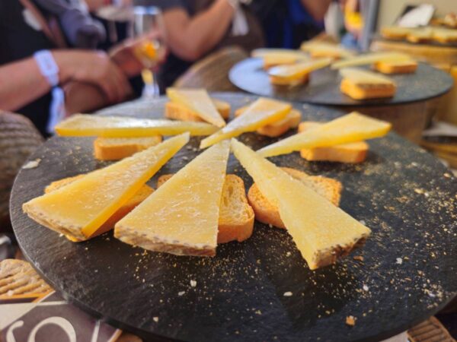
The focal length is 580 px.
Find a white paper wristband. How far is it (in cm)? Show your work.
Pixel: (47, 66)
Edge pixels: (40, 50), (56, 85)
Apparent size = sqrt((56 - 40)^2 + (85 - 50)^2) = 38 px
True size ≈ 6.9 cm
Distance from the camera = focal length * true size / apparent size = 580 * 6.9 / 38 = 105.3 cm
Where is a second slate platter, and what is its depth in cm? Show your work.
Pixel: (330, 85)
Edge pixels: (231, 82), (449, 88)
Apparent size = sqrt((449 - 231)^2 + (88 - 82)^2) = 218 px
True size ≈ 31.9 cm
Distance from the camera = focal length * true size / apparent size = 580 * 31.9 / 218 = 84.9 cm
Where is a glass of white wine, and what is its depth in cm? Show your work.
Pixel: (148, 45)
Edge pixels: (147, 6), (151, 96)
Apparent size = sqrt((151 - 147)^2 + (96 - 6)^2) = 90 px
True size ≈ 17.0 cm
Distance from the camera = focal length * true size / apparent size = 580 * 17.0 / 90 = 109.6 cm
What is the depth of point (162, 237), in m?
0.497
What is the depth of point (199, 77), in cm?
99.2
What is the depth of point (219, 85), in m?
1.005
